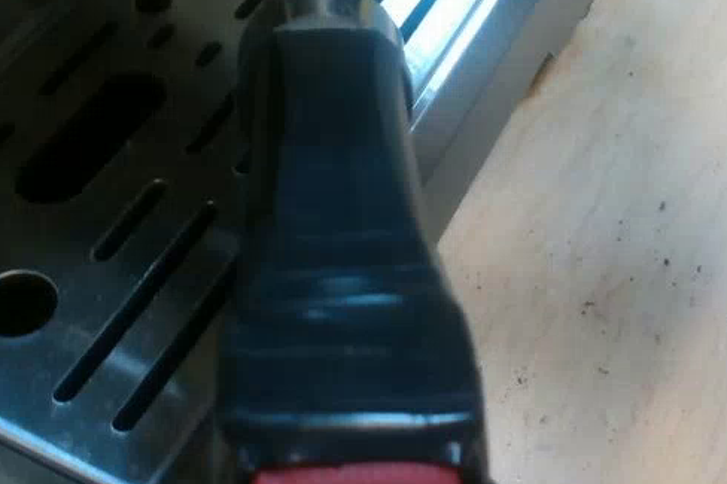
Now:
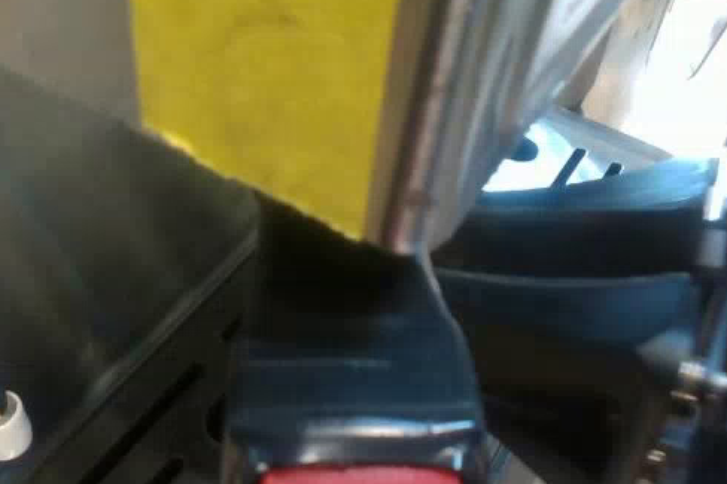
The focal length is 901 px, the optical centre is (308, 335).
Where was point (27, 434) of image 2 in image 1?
out of view
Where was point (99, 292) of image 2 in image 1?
out of view
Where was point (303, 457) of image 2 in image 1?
moved
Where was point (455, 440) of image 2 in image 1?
moved
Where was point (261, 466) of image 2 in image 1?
moved
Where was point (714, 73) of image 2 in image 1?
out of view
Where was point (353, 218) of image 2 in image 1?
out of view
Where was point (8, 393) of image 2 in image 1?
out of view
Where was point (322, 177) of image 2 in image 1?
out of view
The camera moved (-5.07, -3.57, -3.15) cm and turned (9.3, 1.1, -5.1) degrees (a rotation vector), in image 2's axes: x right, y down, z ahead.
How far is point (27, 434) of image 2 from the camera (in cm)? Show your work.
In image 1: out of view, so can't triangulate
Estimated depth ≈ 24.1 cm
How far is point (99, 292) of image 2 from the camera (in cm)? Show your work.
In image 1: out of view, so can't triangulate
Estimated depth ≈ 26.2 cm
